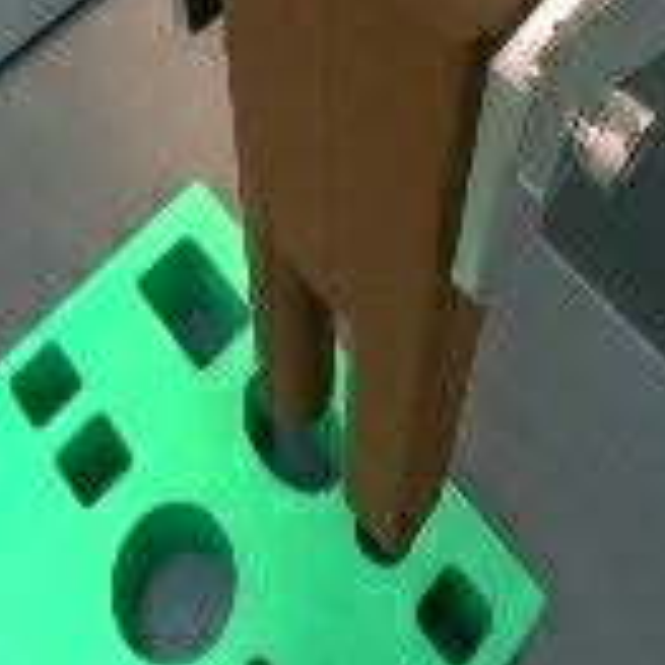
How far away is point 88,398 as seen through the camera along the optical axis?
36.3 centimetres

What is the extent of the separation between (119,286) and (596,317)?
26.1 cm

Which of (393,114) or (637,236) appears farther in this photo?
(637,236)

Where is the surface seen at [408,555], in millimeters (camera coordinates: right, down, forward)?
(32, 71, 343)

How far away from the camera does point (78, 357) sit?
37.0 centimetres

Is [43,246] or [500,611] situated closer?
[500,611]

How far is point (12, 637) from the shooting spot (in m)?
0.322

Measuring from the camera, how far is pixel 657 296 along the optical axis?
42.6cm

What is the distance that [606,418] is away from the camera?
0.426 metres

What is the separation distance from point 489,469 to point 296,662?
5.43 inches

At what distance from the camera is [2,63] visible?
1.650 ft

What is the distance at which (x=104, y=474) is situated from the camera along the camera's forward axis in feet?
1.270

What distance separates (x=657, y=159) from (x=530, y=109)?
1.032 ft

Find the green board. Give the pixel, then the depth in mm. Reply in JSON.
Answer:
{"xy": [373, 616], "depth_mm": 333}

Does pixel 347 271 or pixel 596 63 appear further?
pixel 347 271

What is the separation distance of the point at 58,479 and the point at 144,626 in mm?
67

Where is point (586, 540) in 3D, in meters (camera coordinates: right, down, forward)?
(0.125, 0.077, 0.401)

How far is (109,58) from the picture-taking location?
50.9 centimetres
